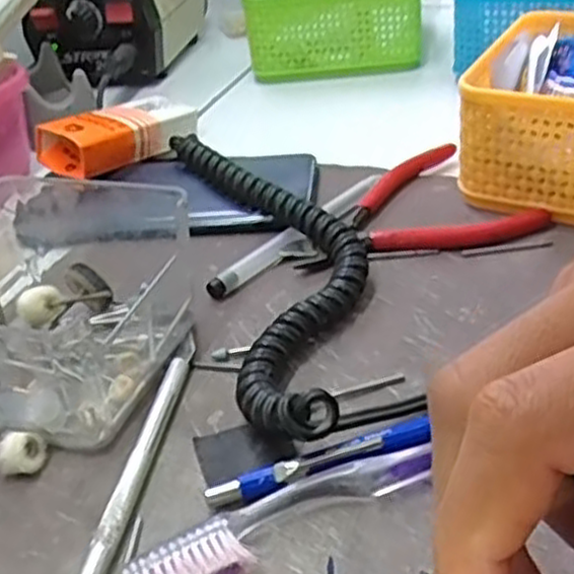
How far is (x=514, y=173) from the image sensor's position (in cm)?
37.6

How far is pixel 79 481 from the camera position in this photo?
279 millimetres

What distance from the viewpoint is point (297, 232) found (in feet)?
1.246

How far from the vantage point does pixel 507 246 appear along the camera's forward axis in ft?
1.195

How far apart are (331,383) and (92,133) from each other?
225mm

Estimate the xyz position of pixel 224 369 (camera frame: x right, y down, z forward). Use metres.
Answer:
(-0.025, 0.033, 0.317)

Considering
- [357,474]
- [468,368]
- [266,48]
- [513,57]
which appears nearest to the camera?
[468,368]

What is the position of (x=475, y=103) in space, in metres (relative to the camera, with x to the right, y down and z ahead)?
(0.089, -0.087, 0.366)

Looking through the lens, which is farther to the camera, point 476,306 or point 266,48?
point 266,48

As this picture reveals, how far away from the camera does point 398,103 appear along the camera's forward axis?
0.576 metres

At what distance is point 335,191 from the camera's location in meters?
0.438

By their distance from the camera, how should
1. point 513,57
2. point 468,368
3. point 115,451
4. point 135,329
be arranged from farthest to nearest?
point 513,57 → point 135,329 → point 115,451 → point 468,368

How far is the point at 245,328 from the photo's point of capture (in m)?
0.339

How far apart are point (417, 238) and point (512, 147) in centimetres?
6.4

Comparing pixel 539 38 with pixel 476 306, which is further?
pixel 539 38

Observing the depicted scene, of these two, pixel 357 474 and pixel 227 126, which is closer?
pixel 357 474

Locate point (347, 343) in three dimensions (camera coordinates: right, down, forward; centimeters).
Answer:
(2.5, 2.3, 32.4)

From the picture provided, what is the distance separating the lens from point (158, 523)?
26.0 centimetres

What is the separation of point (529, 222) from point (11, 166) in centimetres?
31.0

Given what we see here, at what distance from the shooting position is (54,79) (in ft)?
1.924

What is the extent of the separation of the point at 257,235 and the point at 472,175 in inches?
4.44

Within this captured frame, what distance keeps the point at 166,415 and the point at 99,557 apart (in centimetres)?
6.4

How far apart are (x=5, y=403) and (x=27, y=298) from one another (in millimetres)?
54
